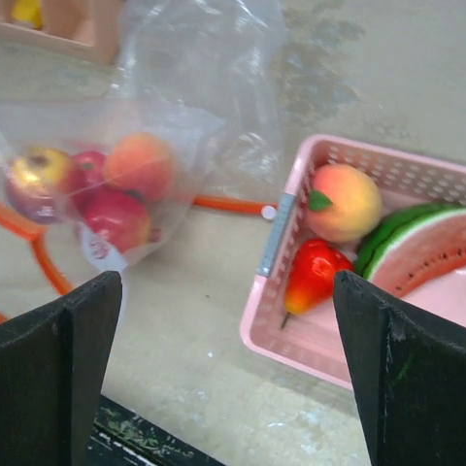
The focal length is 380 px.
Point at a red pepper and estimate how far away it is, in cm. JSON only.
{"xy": [316, 262], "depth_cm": 36.0}
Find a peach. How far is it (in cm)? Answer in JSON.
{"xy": [345, 204], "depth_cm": 34.2}
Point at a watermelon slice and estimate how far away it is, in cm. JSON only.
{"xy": [420, 243], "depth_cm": 34.3}
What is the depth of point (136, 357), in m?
0.442
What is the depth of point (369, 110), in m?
0.435
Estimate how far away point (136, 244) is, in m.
0.372
